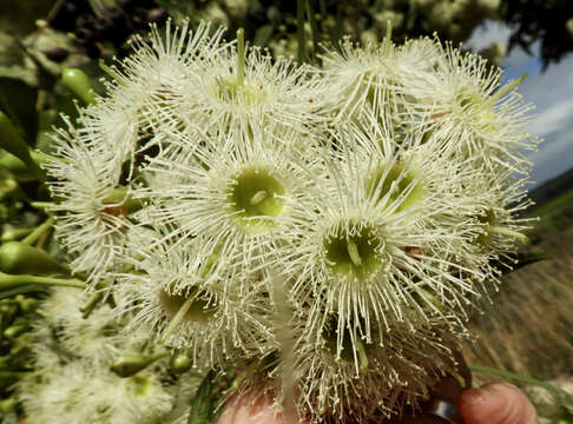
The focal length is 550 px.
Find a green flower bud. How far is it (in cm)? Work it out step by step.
Pixel: (134, 363)
Edges: (111, 370), (169, 353)
Size in pixels = sqrt((169 - 111)^2 + (370 - 353)^2) = 60 px
True size ≈ 1.6 cm
Distance = focal length * true size / size in pixels = 550 * 1.6 / 60 = 14.7 cm
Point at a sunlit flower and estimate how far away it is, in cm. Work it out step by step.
Pixel: (87, 201)
Edges: (70, 124), (99, 276)
Size in pixels = sqrt((99 - 70)^2 + (276 - 124)^2) = 155 px
True size ≈ 3.7 cm
Distance = focal length * true size / size in pixels = 550 * 3.7 / 155 = 13.1 cm
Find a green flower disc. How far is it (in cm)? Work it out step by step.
Pixel: (256, 199)
Edges: (254, 167), (258, 231)
Size in pixels = sqrt((258 - 254)^2 + (231 - 167)^2) = 64 px
True size ≈ 1.4 cm
Distance = focal length * true size / size in pixels = 550 * 1.4 / 64 = 12.0 cm
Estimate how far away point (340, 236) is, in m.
0.12
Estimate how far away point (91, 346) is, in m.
0.17
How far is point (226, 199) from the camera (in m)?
0.12
